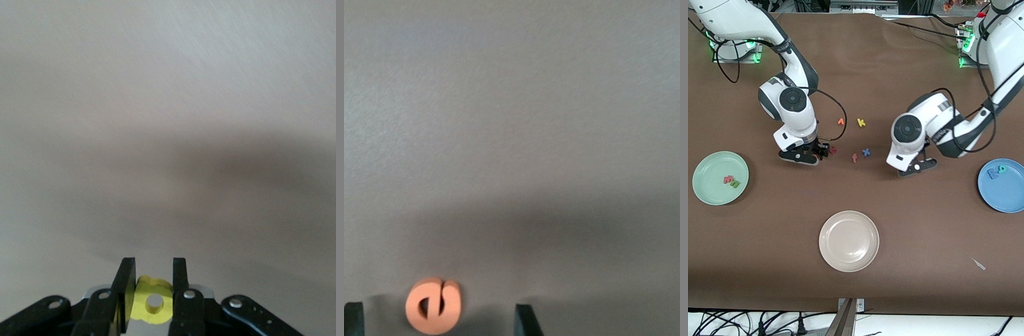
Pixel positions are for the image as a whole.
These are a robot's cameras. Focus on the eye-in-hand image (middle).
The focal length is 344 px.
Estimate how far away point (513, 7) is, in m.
0.16
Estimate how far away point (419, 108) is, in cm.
16.1
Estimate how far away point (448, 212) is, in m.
0.16
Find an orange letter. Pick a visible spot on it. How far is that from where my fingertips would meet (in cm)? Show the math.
Where the fingertips would meet: pixel (441, 318), depth ≈ 16.4 cm
Orange letter: pixel (433, 306), depth ≈ 16.1 cm
Ahead = object depth - fingertip depth = 16.1 - 16.4 = -0.3 cm
Right of the fingertips ≈ -0.3 cm
Down from the fingertips ≈ -0.7 cm
Straight-line distance = √(ahead² + right² + down²) = √((-0.3)² + (-0.3)² + (-0.7)²) = 0.8 cm
